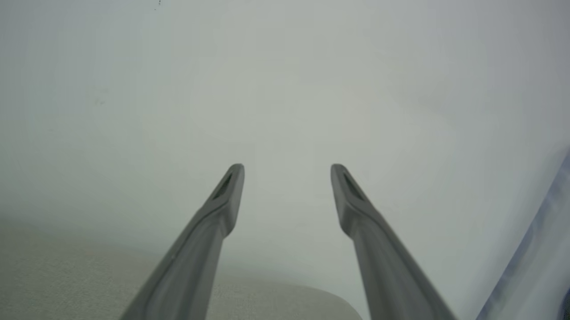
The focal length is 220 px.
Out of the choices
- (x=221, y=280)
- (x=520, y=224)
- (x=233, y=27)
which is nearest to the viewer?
(x=221, y=280)

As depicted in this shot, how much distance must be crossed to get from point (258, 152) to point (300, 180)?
0.421ft

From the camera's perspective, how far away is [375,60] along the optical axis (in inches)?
19.90

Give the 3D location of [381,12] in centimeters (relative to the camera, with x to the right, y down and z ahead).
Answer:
(22.2, -33.1, 48.5)

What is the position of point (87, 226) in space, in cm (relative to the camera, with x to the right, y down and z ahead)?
(-49.9, 17.3, 54.1)

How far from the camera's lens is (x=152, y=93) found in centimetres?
49.2

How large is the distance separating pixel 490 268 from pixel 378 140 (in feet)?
1.765

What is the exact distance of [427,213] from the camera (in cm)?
59.2

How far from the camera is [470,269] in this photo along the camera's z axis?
626 mm

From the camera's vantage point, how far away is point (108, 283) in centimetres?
31.9

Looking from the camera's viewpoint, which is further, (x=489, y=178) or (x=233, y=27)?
(x=489, y=178)

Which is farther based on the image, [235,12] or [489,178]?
[489,178]

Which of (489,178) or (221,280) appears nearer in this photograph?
(221,280)

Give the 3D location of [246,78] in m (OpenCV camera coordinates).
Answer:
(-0.084, -0.184, 0.500)

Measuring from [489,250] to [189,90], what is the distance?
36.40 inches

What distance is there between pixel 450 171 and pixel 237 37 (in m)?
0.633

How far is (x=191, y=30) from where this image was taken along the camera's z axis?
47.3 cm

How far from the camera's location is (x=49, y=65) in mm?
463

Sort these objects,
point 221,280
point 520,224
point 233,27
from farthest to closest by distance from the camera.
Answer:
point 520,224, point 233,27, point 221,280

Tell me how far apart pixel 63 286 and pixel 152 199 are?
263mm

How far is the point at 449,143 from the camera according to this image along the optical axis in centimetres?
55.7

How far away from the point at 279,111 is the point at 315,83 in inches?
4.13

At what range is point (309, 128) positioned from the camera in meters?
0.531
